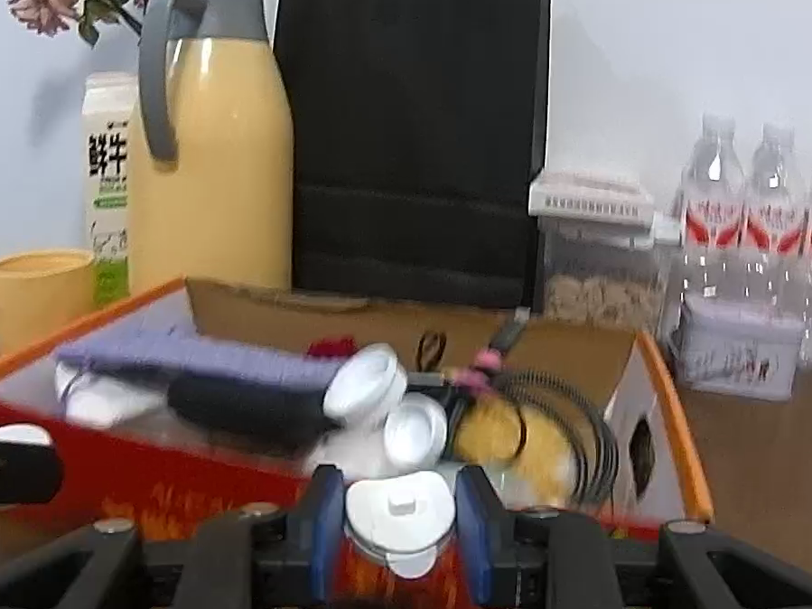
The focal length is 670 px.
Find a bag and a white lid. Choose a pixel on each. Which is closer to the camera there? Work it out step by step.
Bag: at (415, 85), depth ~ 55.6 cm
White lid: at (400, 521), depth ~ 11.7 cm
Compare the depths: 11.7 < 55.6
Closer: white lid
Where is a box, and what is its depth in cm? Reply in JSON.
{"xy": [742, 350], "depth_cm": 49.9}
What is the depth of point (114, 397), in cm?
30.9
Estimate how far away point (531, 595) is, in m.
0.09
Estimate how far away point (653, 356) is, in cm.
36.2
